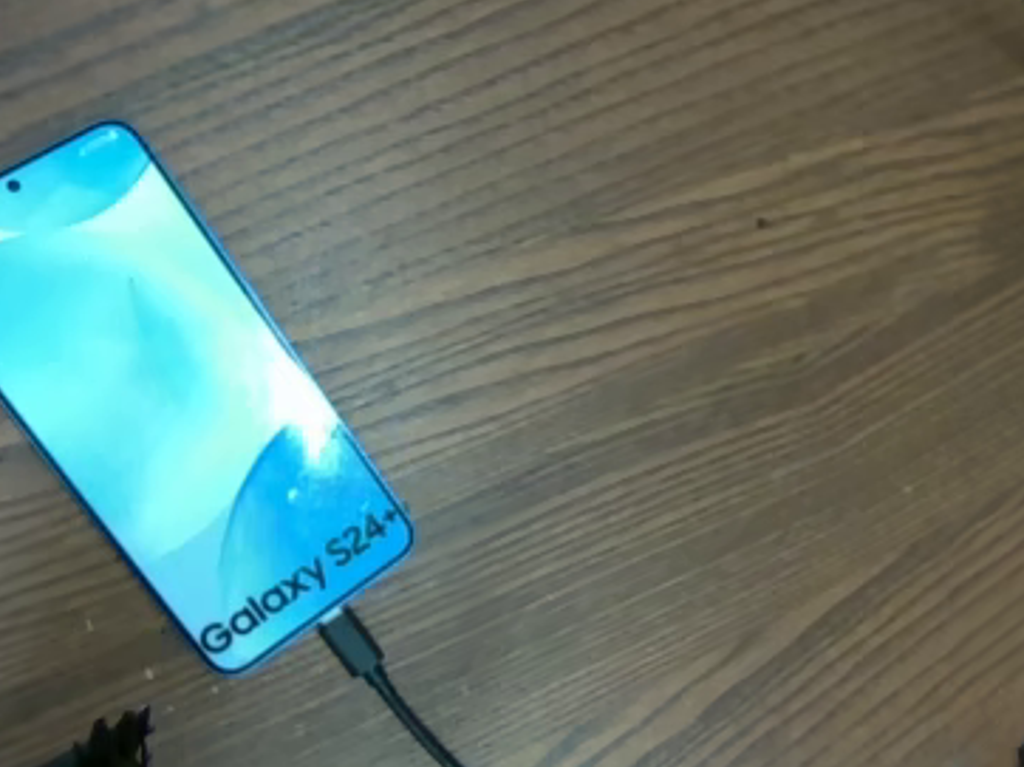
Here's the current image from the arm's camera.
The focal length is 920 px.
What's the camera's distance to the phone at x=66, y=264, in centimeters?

I'd say 26.4 cm.

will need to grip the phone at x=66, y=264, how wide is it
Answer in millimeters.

75 mm wide.

